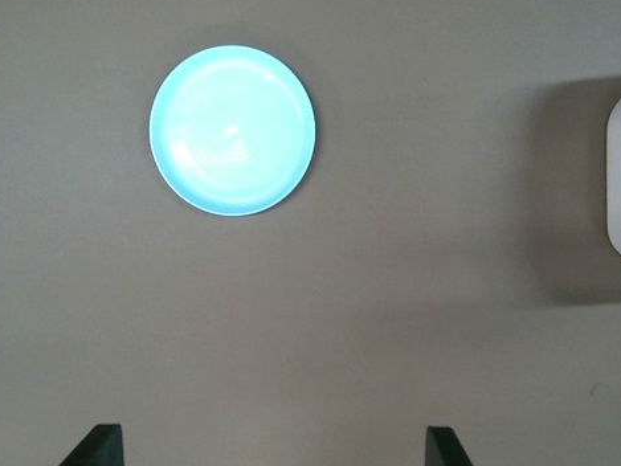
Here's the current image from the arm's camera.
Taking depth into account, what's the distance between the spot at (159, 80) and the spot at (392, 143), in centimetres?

27.4cm

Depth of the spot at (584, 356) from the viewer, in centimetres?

61.1cm from the camera.

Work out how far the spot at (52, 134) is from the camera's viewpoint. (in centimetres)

Roughly 59.5cm from the viewpoint.

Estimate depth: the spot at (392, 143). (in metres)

The camera is 0.592m from the spot at (392, 143).

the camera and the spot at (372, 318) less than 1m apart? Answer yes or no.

Yes

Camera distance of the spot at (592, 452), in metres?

The camera is 0.622m from the spot at (592, 452).

